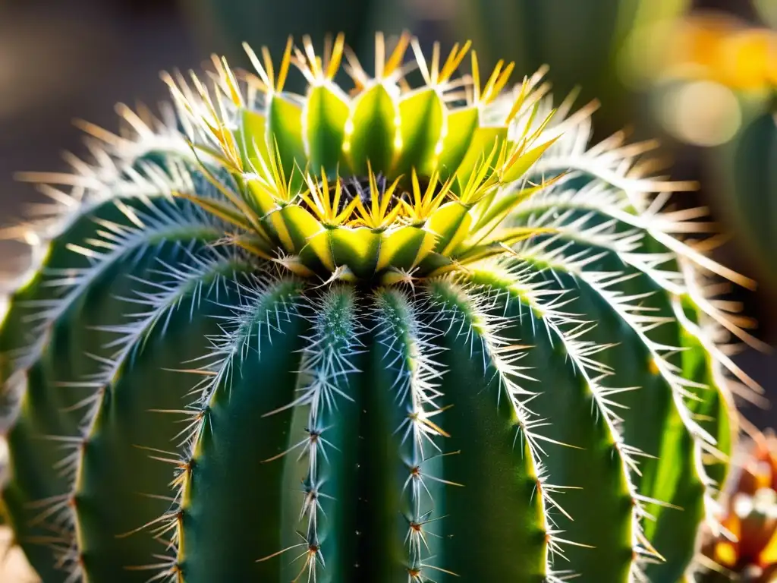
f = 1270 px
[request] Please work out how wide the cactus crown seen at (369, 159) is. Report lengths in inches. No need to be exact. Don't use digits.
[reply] three inches
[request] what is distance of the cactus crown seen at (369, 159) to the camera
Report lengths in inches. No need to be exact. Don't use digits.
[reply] thirteen inches
